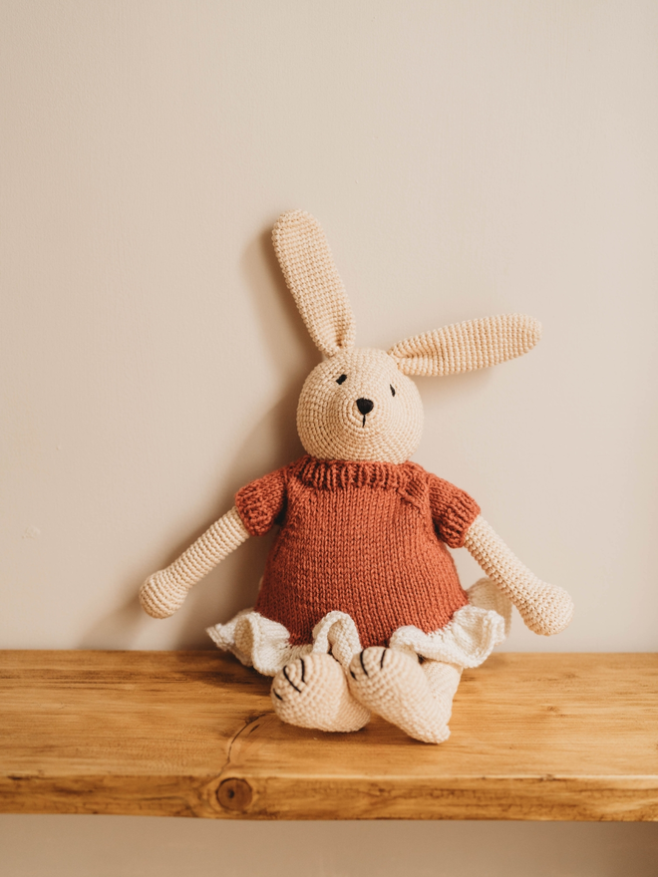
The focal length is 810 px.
> Camera-to-stuffed animal toy range, in inches?
21.3 inches
> Estimate the camera's range to the point at [493, 421]. Give it in inches.
24.2 inches
> How far away does the point at [63, 271] sit from the point where this was shot, in inches?
23.9 inches
> Please compare the white ruffle trim and the point at [212, 305] and say which is nearer to the camera.
the white ruffle trim
> what is distance of the point at [228, 84] to the camera
Give it in inches.
23.2 inches
